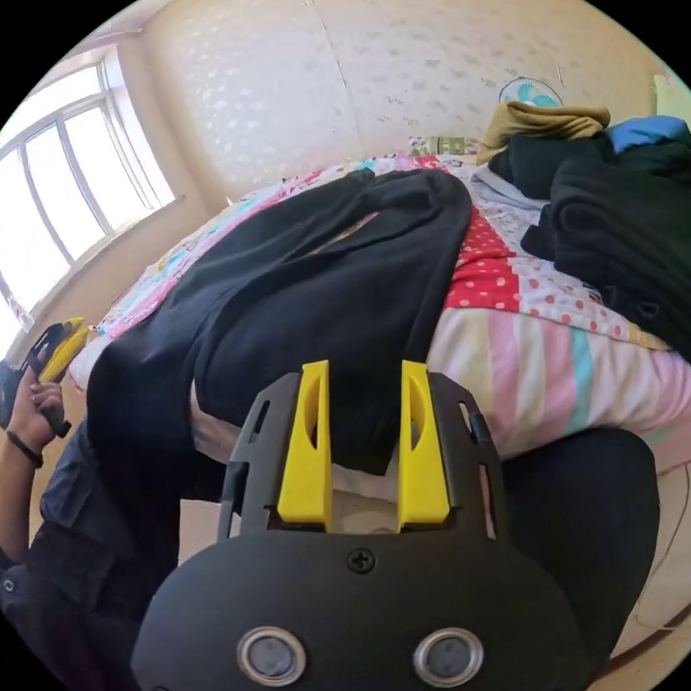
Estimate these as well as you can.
How far away does pixel column 266, row 483 sit from the point where this was shot? Tell me briefly.
Answer: 0.063 metres, roughly.
Where along the depth axis is pixel column 168, row 345, counting from the camera? Tell me briefly.
Answer: I'd estimate 0.292 metres.
Find the depth of pixel column 277, row 428. Tell me briefly.
Answer: Estimated at 0.081 metres.
How far is pixel column 463, row 367 away from pixel column 266, row 483? Tell me briefly.
Answer: Approximately 0.149 metres.
Find the depth of pixel column 290, row 434. Tell me briefly.
Answer: I'd estimate 0.078 metres.
Along the viewing direction, how far away is pixel column 449, row 420? Tell me briefly.
Answer: The camera is 0.081 metres from pixel column 449, row 420.
Give me the depth of pixel column 463, row 367. Tell me briefly.
Answer: Close to 0.161 metres.
Depth reading at pixel column 377, row 365? Tell me briefly.
Answer: Pixel column 377, row 365 sits about 0.181 metres away.
